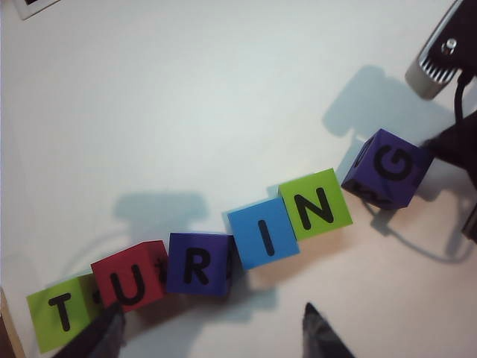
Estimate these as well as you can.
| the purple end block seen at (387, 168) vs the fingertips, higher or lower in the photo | Higher |
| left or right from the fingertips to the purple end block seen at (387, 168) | Right |
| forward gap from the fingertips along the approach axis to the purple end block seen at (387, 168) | 19.0 centimetres |
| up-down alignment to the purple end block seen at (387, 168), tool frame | 5.0 centimetres down |
